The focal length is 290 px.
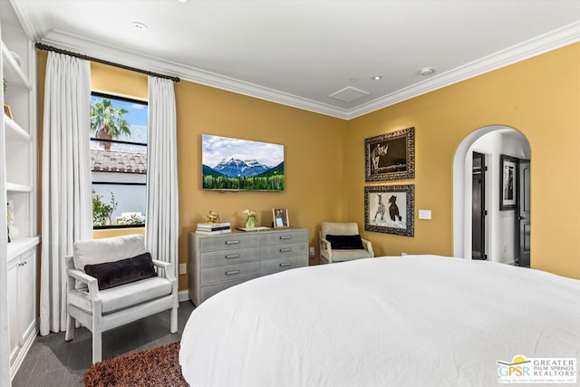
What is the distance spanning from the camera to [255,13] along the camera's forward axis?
243 centimetres

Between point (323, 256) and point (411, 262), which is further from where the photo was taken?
point (323, 256)

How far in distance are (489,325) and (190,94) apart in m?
3.61

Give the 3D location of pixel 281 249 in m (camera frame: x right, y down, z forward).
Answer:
(-0.11, 0.72, 3.71)

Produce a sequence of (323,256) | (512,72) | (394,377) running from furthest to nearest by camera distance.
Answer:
1. (323,256)
2. (512,72)
3. (394,377)

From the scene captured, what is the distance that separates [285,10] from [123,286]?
2.70 m

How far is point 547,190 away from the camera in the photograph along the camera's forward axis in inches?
110

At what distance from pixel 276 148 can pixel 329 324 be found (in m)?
3.34

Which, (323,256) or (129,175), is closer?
(129,175)

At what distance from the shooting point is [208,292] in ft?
10.5

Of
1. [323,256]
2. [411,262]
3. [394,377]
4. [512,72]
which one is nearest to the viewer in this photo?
[394,377]

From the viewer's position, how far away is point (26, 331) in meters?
2.37

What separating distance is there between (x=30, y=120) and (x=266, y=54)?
91.7 inches

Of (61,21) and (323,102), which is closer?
(61,21)

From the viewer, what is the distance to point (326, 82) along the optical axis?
3.82 m

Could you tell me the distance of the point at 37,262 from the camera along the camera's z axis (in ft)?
8.76

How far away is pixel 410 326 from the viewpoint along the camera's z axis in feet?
3.56

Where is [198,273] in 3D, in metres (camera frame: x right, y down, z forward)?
(-1.01, 0.87, 3.16)

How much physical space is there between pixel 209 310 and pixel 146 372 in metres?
1.04

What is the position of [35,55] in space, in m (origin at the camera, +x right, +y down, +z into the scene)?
(-2.37, -1.28, 2.68)

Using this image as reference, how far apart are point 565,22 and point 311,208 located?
3444 millimetres

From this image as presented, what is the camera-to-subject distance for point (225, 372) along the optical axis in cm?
117

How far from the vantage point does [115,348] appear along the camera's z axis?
238 centimetres
